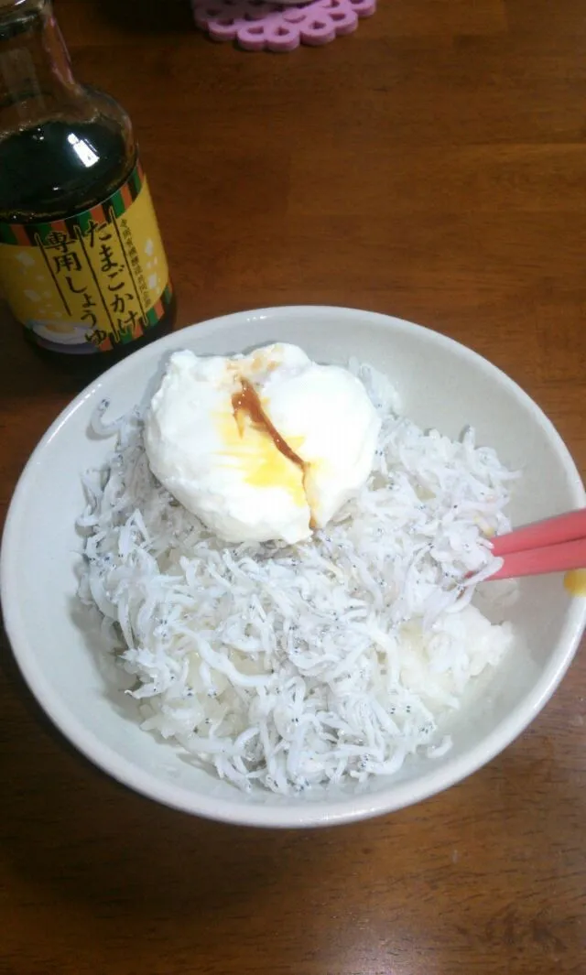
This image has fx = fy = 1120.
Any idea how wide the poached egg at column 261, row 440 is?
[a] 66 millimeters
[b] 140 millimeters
a
